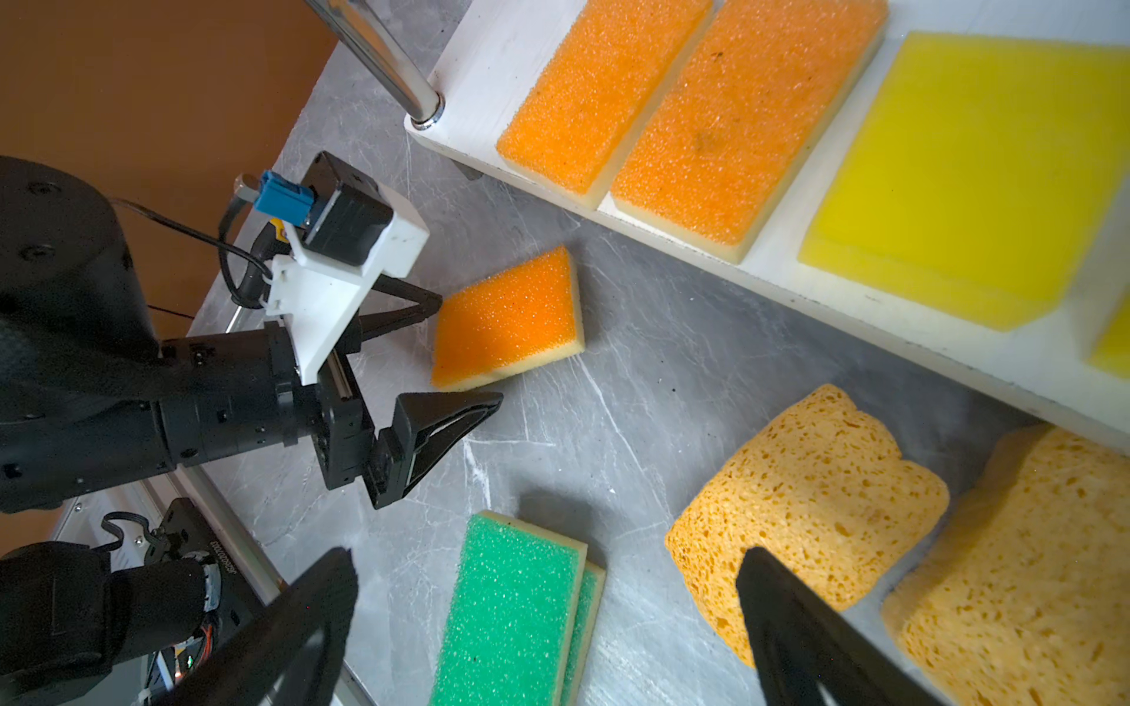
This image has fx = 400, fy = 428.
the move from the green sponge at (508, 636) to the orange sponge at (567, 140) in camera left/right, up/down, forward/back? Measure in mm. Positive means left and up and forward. -31, +244, +7
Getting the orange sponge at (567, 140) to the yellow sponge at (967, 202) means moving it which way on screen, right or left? right
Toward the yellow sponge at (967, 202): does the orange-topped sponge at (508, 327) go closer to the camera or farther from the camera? closer
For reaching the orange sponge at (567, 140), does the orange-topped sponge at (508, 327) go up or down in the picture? up
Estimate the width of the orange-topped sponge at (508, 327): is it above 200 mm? no
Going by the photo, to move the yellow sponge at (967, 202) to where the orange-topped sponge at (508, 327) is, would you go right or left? left
